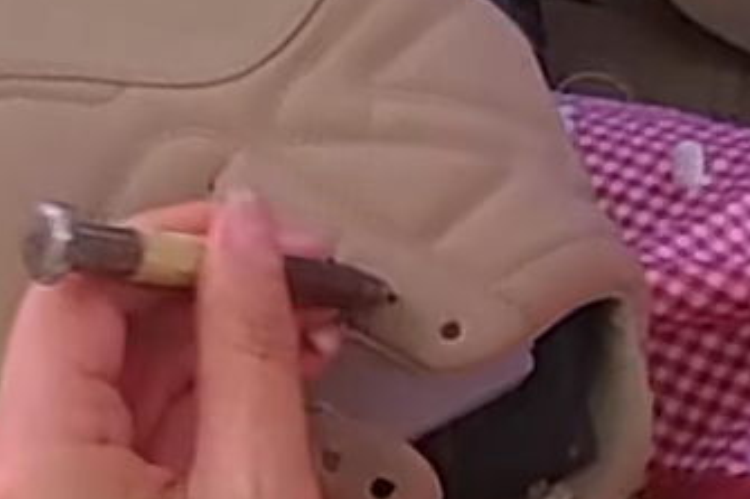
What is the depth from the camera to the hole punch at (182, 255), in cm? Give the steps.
Edges: (23, 243), (386, 283)
Real span across the view ≈ 6.8 cm
Apparent span = sqrt((386 - 23)^2 + (283 - 243)^2) = 365 px
Focal length ≈ 1390 px
Depth = focal length * real span / apparent span = 1390 * 6.8 / 365 = 25.9 cm
